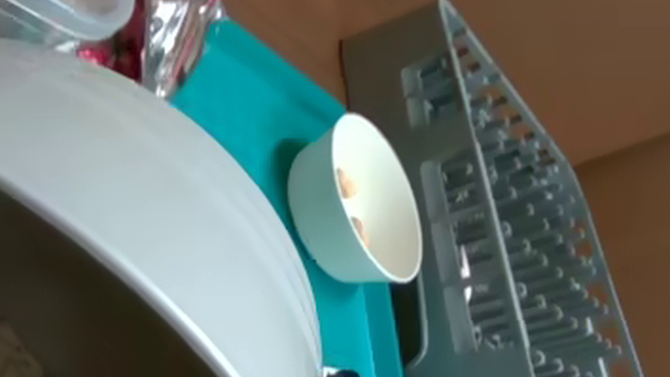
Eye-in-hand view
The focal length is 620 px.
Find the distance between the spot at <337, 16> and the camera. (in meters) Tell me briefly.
Approximately 0.617 metres.
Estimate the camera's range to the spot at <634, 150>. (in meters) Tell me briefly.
It's roughly 1.174 metres from the lens.
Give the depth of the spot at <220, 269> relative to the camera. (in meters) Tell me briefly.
Approximately 0.077 metres.
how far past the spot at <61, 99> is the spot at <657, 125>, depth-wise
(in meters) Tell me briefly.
Approximately 0.988 metres.
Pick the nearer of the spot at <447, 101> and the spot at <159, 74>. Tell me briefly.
The closer one is the spot at <159, 74>.
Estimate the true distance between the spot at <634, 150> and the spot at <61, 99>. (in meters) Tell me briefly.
Around 1.251 metres.
